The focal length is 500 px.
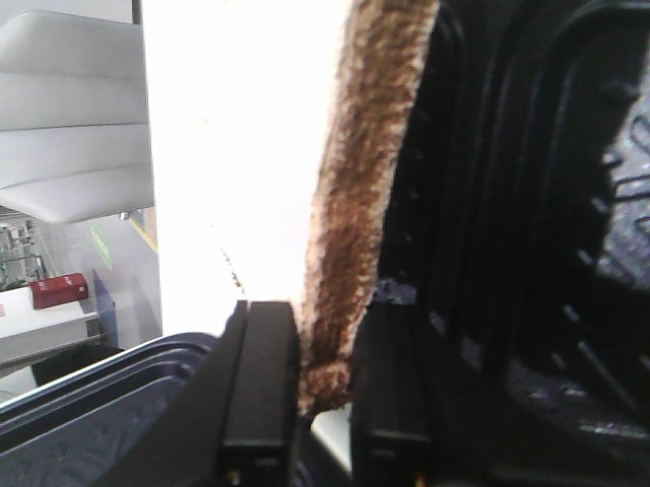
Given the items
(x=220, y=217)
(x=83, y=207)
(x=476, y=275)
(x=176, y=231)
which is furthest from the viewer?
(x=83, y=207)

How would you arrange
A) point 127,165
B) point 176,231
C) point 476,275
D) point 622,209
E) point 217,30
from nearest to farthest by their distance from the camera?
1. point 622,209
2. point 476,275
3. point 217,30
4. point 176,231
5. point 127,165

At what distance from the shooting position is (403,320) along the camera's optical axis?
0.108 metres

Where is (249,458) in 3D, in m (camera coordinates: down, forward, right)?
(0.035, 0.074, -0.011)

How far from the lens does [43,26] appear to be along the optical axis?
1.113m

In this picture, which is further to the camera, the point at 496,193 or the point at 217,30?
the point at 217,30

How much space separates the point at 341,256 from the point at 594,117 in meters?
0.059

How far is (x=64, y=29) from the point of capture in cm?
113.6

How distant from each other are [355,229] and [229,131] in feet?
0.308

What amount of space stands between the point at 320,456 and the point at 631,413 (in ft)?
0.306

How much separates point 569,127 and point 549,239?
2.5 centimetres

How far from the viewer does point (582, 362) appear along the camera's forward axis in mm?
113

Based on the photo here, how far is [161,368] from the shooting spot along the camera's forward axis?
0.219m

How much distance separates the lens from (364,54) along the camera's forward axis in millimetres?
90

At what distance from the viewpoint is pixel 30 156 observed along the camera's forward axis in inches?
48.42

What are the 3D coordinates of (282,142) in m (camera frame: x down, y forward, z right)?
(-0.020, 0.125, -0.011)

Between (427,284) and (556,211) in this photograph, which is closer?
(556,211)

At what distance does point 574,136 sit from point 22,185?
1350 millimetres

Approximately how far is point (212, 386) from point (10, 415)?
165mm

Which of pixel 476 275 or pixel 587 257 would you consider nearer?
pixel 587 257

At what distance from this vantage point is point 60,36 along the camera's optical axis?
1.141 m

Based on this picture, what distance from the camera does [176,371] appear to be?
218 millimetres

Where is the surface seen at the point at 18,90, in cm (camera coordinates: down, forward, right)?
(-31.0, 119.5, -73.1)
